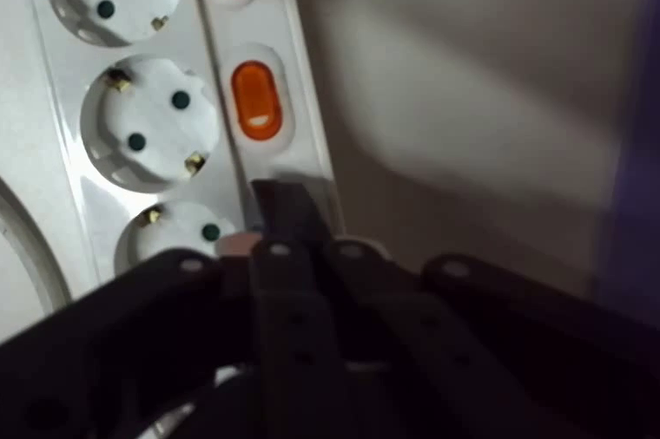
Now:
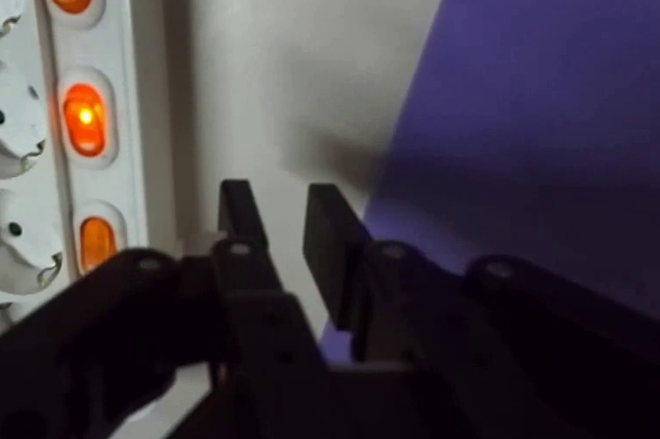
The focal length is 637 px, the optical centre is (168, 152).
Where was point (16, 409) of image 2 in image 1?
on the gripper
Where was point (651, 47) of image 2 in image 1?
out of view
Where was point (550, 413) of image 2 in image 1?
on the gripper
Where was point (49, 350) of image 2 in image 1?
on the gripper
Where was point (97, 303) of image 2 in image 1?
on the gripper
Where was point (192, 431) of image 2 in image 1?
on the gripper
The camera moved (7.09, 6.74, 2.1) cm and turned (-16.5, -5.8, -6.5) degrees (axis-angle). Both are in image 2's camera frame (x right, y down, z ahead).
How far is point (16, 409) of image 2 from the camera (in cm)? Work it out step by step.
In image 1: it moves with the camera, so can't triangulate
Depth: about 8.5 cm
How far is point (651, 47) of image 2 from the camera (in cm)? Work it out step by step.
In image 1: out of view, so can't triangulate
Depth: about 17.0 cm
